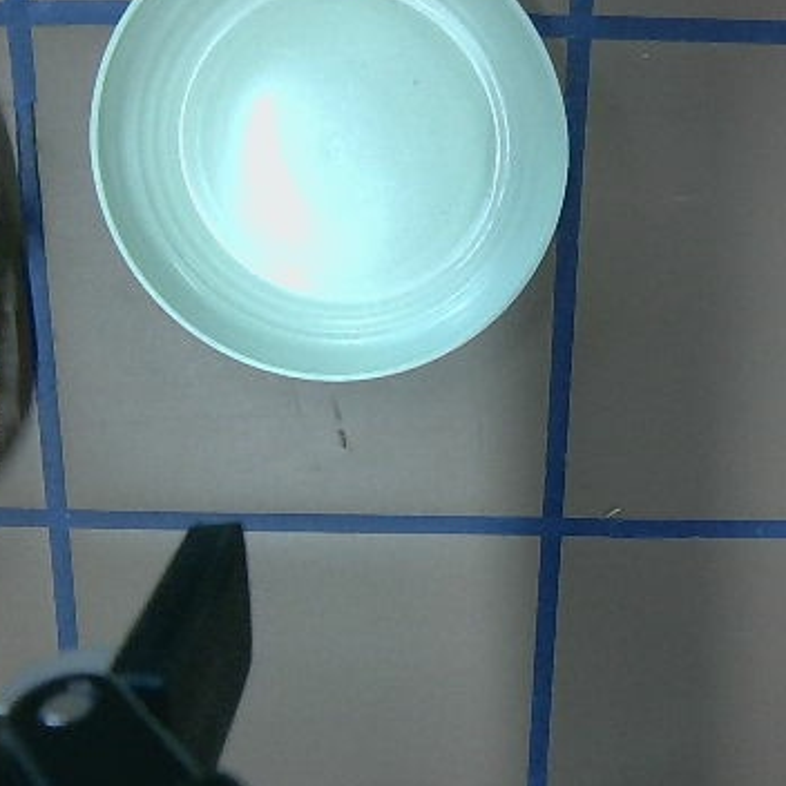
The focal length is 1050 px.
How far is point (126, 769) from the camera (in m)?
0.086
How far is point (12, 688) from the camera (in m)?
0.527
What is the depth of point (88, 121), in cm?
45.1
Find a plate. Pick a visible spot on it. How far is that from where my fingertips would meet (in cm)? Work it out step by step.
Where the fingertips would meet: at (559, 543), depth ~ 15.9 cm
Plate: at (329, 114), depth ~ 44.7 cm
Forward = object depth - fingertip depth = 44.7 - 15.9 = 28.8 cm
Right of the fingertips ~ -7.8 cm
Down from the fingertips ~ -11.3 cm
Distance = sqrt(forward**2 + right**2 + down**2) = sqrt(28.8**2 + (-7.8)**2 + (-11.3)**2) = 31.9 cm
